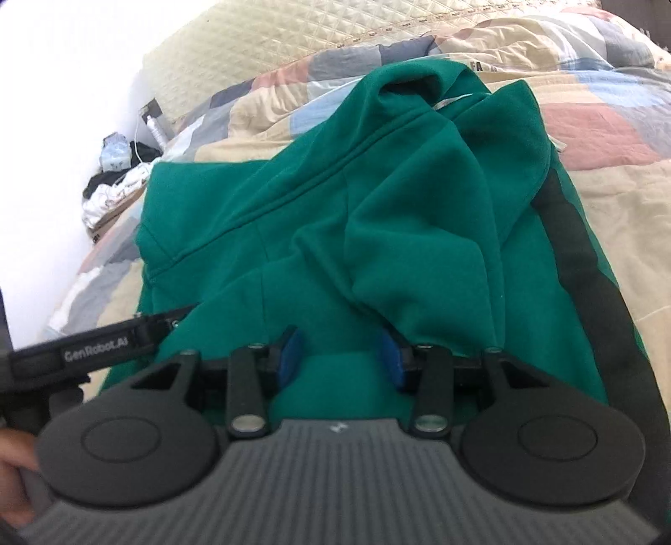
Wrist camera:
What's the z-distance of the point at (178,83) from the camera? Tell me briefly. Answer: Measured from the camera, the point at (178,83) is 39.0 in away.
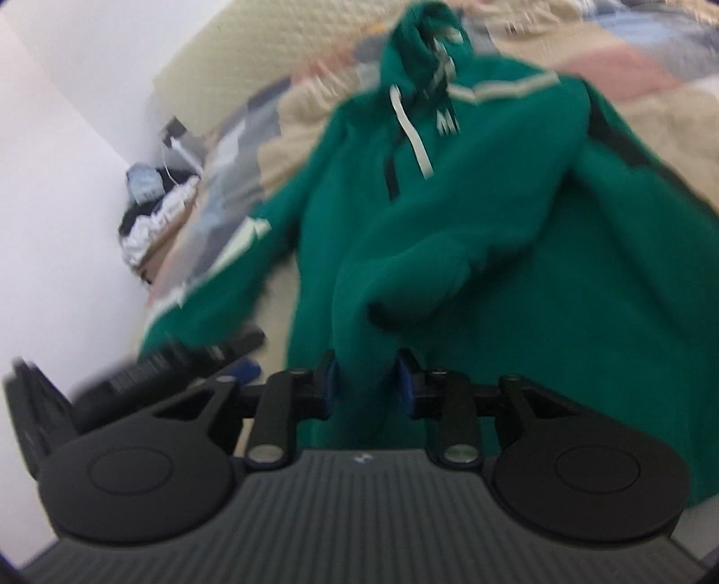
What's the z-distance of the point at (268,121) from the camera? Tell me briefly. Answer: Measured from the camera, the point at (268,121) is 31.7 in away.
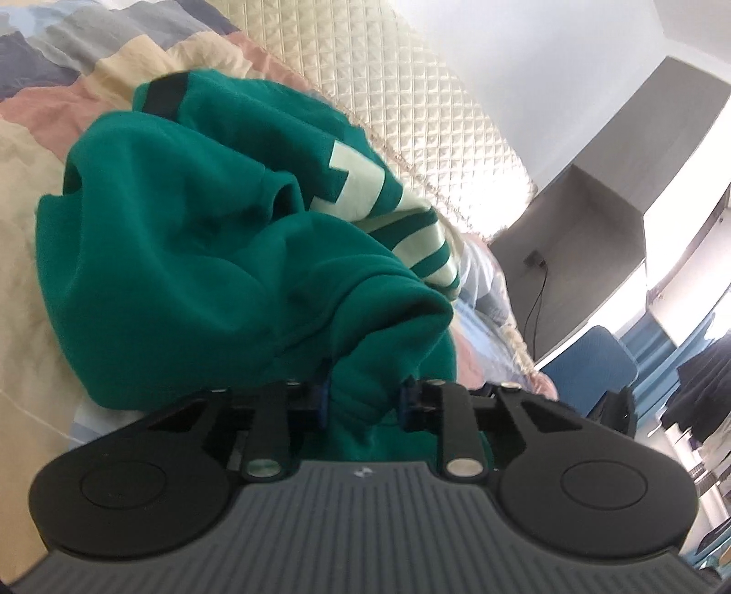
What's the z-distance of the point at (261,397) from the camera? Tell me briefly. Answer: Measured from the camera, the point at (261,397) is 3.6 in away.
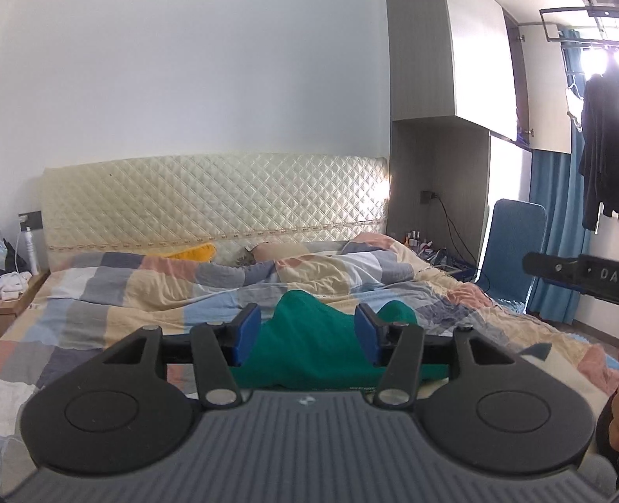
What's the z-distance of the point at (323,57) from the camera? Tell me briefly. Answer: Measured from the camera, the point at (323,57) is 55.9 in away.
